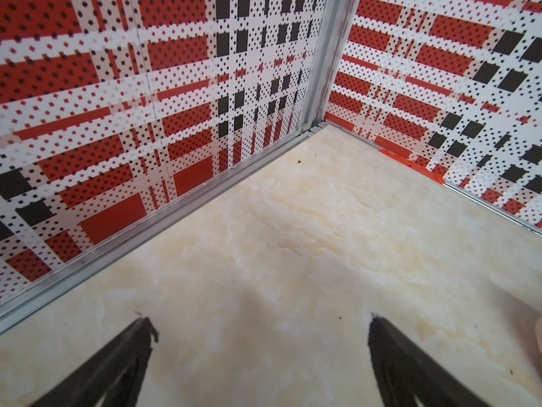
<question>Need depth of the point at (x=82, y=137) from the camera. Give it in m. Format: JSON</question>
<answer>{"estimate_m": 0.200}</answer>
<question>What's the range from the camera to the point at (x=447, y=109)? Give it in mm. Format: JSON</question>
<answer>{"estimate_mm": 374}</answer>
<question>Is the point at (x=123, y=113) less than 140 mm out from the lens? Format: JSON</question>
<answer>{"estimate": false}</answer>
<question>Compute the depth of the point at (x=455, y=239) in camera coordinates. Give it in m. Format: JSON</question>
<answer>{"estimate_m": 0.301}</answer>
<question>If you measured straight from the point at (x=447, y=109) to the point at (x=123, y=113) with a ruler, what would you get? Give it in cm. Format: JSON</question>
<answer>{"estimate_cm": 45.2}</answer>
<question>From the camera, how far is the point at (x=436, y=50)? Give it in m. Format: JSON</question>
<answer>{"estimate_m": 0.345}</answer>
